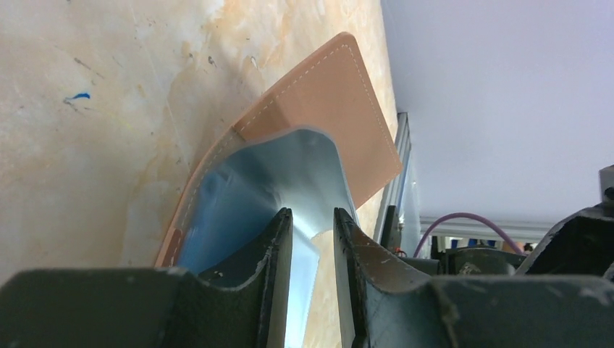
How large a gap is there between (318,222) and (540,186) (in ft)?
1.967

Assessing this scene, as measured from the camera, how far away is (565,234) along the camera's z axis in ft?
0.420

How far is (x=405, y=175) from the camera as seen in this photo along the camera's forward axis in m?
0.537

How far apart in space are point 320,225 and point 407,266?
88 mm

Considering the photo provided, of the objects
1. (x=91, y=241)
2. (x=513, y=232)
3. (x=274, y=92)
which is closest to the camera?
(x=91, y=241)

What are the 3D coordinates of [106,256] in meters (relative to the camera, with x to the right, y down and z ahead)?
(-0.057, 0.023, 0.086)

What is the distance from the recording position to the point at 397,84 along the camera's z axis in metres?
0.537

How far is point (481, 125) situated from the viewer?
0.541 meters

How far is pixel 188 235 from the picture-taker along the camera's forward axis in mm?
111

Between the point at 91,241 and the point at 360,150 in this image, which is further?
the point at 360,150

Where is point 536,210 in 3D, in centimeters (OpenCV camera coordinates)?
(45.4, 7.4, 62.5)

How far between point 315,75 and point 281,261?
0.228ft

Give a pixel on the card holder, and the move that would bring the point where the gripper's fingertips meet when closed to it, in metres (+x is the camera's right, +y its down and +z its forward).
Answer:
(326, 109), offset (0.006, -0.047, -0.018)

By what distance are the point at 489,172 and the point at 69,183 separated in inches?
25.99

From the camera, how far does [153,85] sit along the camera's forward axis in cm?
9.9

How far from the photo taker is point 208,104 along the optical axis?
122 millimetres

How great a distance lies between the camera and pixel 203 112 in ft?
0.392

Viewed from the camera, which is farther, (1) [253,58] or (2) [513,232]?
(2) [513,232]
